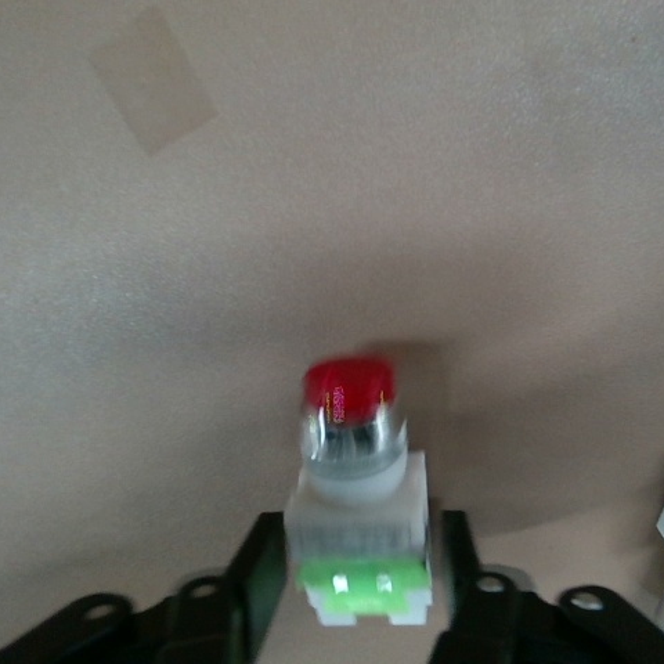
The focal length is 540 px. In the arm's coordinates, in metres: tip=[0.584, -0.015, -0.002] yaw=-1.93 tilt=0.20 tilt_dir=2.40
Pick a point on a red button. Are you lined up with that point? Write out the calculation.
Red button: at (354, 486)
Where the gripper would land: (363, 540)
Offset right in the picture ≈ 0.001 m
Offset up in the picture ≈ 0.029 m
Picture right, in the arm's axes = (cos(yaw), sin(yaw)) = (cos(-1.93), sin(-1.93)) = (-0.352, -0.936)
Picture up, in the arm's axes = (-sin(yaw), cos(yaw)) = (0.936, -0.352)
Move = offset right × picture right + offset up × picture up = 0.001 × (-0.352, -0.936) + 0.029 × (0.936, -0.352) = (0.027, -0.011) m
Target = tip + move = (0.584, -0.015) + (0.027, -0.011) = (0.611, -0.026) m
Distance to move = √(0.027² + (-0.011)²) = 0.029 m
Lined up (within 0.02 m)? 0.029 ≥ 0.02, so no
